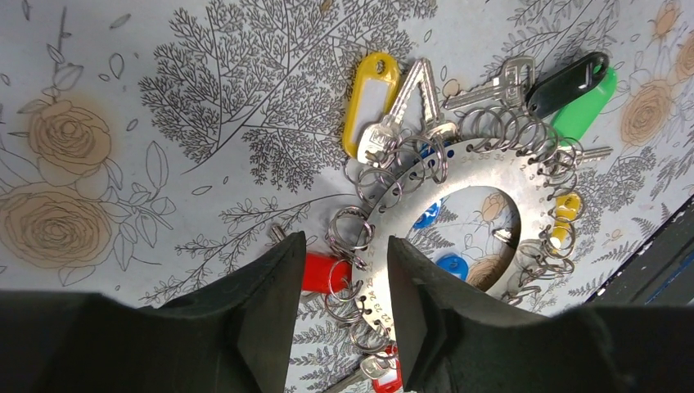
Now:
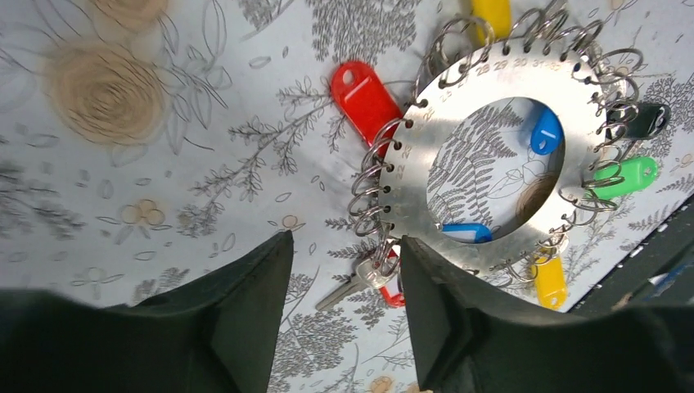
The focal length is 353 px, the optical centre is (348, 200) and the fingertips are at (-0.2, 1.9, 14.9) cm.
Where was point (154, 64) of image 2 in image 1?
[100, 199]
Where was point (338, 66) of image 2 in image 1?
[276, 187]
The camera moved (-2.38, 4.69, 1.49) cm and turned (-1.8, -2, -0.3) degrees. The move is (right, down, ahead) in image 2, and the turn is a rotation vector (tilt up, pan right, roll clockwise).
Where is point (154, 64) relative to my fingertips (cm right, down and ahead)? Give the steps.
Match in image 1: (100, 199)
Lens distortion: small
Corrected for the turn = (100, 199) rotated by (1.8, 2, 0.3) degrees = (118, 187)
Disparity in y = 187 - 64 = 123 px
Pixels from centre = 187 - 200 = -13 px
Depth = (focal length · move down - pixels from centre · move ahead) / disparity = (353 · 4.69 - (-13) · 1.49) / 123 = (1655.57 - (-19.37)) / 123 = 1674.94 / 123 = 13.6 cm
Right of the camera = (x - centre x) · depth / focal length = (154 - 348) · 13.6 / 353 = -7.5 cm
Down from the camera = (y - centre y) · depth / focal length = (64 - 200) · 13.6 / 353 = -5.2 cm
From the fingertips = (right, down, depth) - fingertips = (-7.5, -5.2, 13.6) - (-0.2, 1.9, 14.9) = (-7.3, -7.1, -1.3) cm
Would closing now pinch that exact spot? no
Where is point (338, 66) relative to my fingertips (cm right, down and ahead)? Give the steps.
Match in image 1: (276, 187)
Lens distortion: small
Corrected for the turn = (276, 187) rotated by (1.8, 2, 0.3) degrees = (289, 176)
Disparity in y = 176 - 66 = 110 px
Pixels from centre = 176 - 200 = -24 px
Depth = (focal length · move down - pixels from centre · move ahead) / disparity = (353 · 4.69 - (-24) · 1.49) / 110 = (1655.57 - (-35.76)) / 110 = 1691.33 / 110 = 15.4 cm
Right of the camera = (x - centre x) · depth / focal length = (338 - 348) · 15.4 / 353 = -0.4 cm
Down from the camera = (y - centre y) · depth / focal length = (66 - 200) · 15.4 / 353 = -5.8 cm
From the fingertips = (right, down, depth) - fingertips = (-0.4, -5.8, 15.4) - (-0.2, 1.9, 14.9) = (-0.2, -7.7, 0.5) cm
Would closing now pinch that exact spot? no
